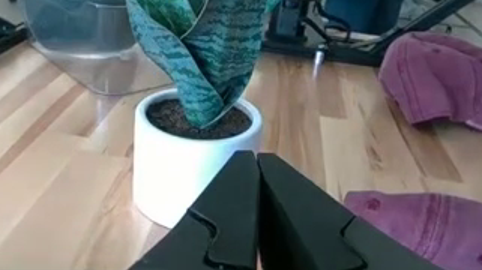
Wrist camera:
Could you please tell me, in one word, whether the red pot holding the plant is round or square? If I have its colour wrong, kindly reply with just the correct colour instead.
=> White
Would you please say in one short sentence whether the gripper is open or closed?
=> The gripper appears to be closed, with its two black fingers together.
how much further forward from the fingertips to the small white pot at (x=194, y=150)
Measure in millimetres.
=> 204 mm
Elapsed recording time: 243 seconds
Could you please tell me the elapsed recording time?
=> 243 seconds
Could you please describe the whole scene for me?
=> A potted plant with broad, patterned green leaves stands on a light wooden surface, just beyond a black gripper. Two pieces of purple fabric lie on the right, and a clear plastic container sits at the upper left. Some black equipment and a dark blue object are in the background.
